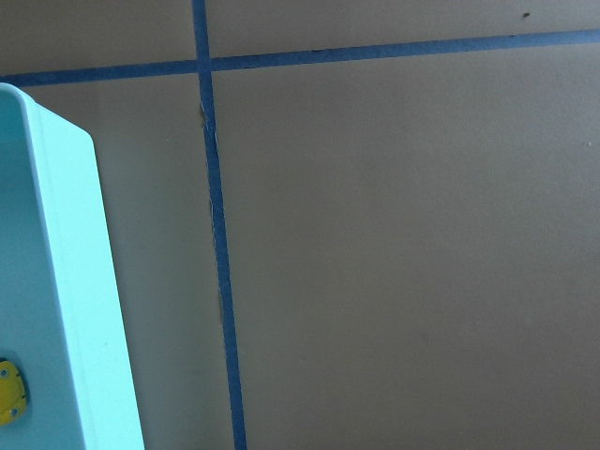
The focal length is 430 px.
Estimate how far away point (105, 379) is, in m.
0.293
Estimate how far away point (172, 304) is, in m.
0.349
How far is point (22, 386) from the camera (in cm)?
33.6
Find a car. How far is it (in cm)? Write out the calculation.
Location: (13, 396)
Opposite edges: (13, 364), (13, 421)
Apparent size = 421 − 364 = 57 px
True size ≈ 4.2 cm
Distance = focal length × true size / apparent size = 430 × 4.2 / 57 = 31.7 cm
